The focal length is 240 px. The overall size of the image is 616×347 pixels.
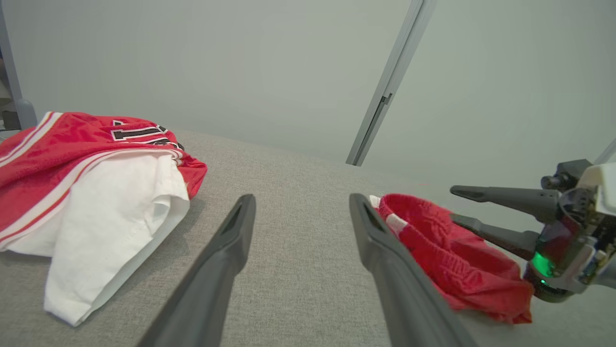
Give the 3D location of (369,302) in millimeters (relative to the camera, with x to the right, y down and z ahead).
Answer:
(57, 109, 218)

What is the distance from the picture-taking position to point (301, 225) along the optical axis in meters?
0.274

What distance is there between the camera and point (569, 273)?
0.571ft

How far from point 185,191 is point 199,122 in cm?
58.7

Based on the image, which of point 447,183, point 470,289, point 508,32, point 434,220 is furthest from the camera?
point 447,183

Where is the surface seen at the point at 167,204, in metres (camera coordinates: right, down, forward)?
(-0.099, 0.014, 0.165)

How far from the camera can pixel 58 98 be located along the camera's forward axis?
0.602m

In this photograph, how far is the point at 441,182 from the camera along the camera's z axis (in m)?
0.903

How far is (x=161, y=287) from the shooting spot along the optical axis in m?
0.177

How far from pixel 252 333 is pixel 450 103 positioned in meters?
0.848

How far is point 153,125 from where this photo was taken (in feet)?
0.866

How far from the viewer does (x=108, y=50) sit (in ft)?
1.847

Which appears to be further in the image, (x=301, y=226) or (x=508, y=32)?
(x=508, y=32)

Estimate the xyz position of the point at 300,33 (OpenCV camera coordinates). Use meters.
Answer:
(-0.020, -0.392, 0.603)

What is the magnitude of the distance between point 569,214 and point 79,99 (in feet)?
3.171

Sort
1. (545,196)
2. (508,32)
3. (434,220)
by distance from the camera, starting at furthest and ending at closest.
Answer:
(508,32) > (434,220) > (545,196)

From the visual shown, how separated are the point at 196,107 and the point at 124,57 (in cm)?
19.9

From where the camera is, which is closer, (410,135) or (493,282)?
(493,282)

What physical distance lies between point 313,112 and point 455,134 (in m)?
0.505

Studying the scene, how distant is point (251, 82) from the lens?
64.9 cm

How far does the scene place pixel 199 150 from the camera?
368mm

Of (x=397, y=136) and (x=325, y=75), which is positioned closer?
(x=325, y=75)

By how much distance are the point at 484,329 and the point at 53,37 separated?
3.254ft
